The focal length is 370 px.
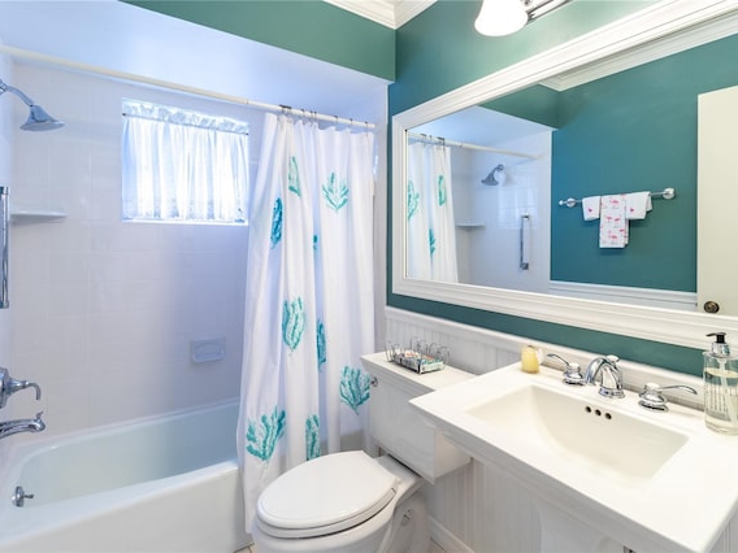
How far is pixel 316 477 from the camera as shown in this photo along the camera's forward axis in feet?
4.62

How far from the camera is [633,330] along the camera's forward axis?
1.04 metres

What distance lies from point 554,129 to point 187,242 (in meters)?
2.08

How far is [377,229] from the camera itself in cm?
210

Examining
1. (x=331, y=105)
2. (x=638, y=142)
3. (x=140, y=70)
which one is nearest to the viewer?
(x=638, y=142)

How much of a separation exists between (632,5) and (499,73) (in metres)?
0.45

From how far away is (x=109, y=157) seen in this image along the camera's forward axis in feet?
6.86

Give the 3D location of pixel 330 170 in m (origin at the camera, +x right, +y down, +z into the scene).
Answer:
(-0.20, -0.55, 1.94)

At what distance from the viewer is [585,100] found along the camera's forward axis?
3.90 feet

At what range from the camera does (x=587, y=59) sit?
3.73 ft

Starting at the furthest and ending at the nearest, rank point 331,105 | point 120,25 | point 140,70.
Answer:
1. point 331,105
2. point 140,70
3. point 120,25

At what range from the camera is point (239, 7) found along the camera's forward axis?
1545 mm

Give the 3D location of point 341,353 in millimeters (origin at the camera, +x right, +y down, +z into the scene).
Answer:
(-144, 410, 1958)

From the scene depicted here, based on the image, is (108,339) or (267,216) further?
(108,339)

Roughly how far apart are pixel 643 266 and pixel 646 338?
21cm

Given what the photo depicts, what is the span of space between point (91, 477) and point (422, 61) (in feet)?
8.92

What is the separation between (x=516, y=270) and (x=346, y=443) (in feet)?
4.34

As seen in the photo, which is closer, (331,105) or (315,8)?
(315,8)

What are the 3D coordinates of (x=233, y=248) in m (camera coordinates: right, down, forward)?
(-0.89, -0.18, 2.46)

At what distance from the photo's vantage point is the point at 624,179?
43.0 inches

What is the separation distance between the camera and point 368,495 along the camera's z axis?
4.30 ft

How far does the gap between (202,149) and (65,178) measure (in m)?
0.71

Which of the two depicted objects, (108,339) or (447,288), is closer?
(447,288)
